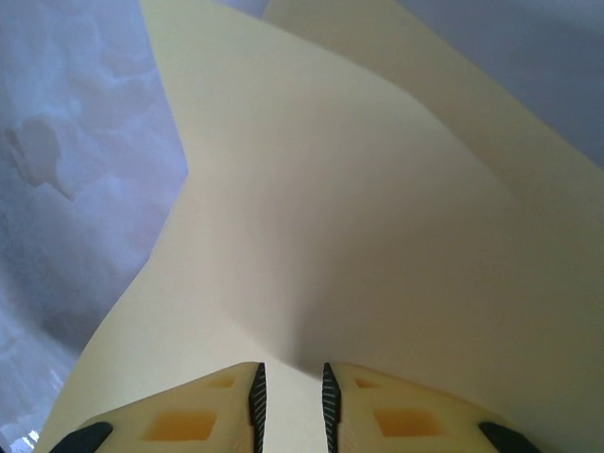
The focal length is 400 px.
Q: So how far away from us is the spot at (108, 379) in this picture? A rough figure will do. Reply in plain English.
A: Roughly 16cm.
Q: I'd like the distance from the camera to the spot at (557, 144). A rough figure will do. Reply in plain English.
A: It's about 6cm away.
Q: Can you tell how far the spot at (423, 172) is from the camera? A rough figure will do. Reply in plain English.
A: Close to 7cm.
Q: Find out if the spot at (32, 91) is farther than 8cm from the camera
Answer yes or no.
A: yes
